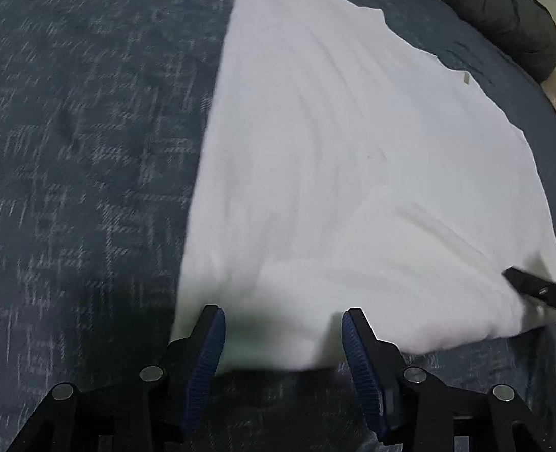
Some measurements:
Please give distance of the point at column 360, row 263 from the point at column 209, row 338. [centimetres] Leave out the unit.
9.5
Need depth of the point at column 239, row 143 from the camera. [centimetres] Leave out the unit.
15.7
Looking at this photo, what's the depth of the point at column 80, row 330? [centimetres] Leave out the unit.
9.6
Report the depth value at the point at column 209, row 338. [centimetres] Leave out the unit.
9.4
